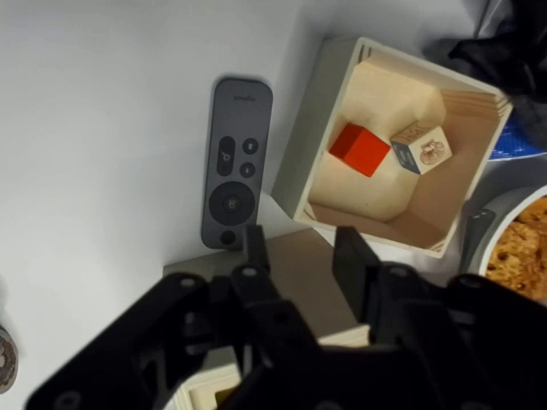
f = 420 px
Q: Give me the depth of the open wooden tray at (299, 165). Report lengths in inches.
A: 12 inches
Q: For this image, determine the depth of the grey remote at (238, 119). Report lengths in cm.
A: 33 centimetres
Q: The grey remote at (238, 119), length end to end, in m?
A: 0.14 metres
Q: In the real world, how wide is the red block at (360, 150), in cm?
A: 4 centimetres
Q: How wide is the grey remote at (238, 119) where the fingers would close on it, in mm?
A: 48 millimetres
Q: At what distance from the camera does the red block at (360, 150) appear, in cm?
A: 33 centimetres
